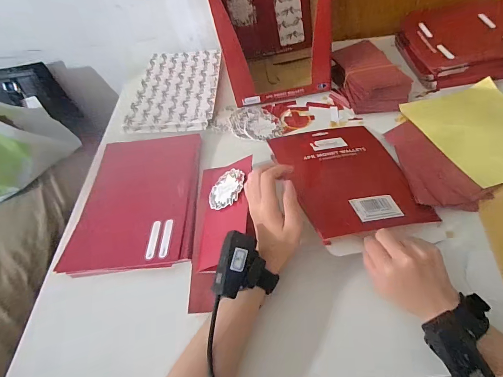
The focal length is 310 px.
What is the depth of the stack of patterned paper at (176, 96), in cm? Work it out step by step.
Endpoints: (122, 92), (217, 92)
True size: about 21.0 cm
Apparent size = 217 - 122 = 95 px
Depth = focal length * true size / apparent size = 310 * 21.0 / 95 = 68.5 cm
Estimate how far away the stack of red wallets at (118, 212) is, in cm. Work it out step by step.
Endpoints: (62, 252), (191, 253)
True size: about 21.6 cm
Apparent size = sqrt((191 - 62)^2 + (253 - 252)^2) = 129 px
Depth = focal length * true size / apparent size = 310 * 21.6 / 129 = 51.9 cm
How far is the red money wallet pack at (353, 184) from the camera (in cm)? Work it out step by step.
Endpoints: (267, 141), (439, 221)
True size: about 29.3 cm
Apparent size = sqrt((439 - 267)^2 + (221 - 141)^2) = 190 px
Depth = focal length * true size / apparent size = 310 * 29.3 / 190 = 47.8 cm
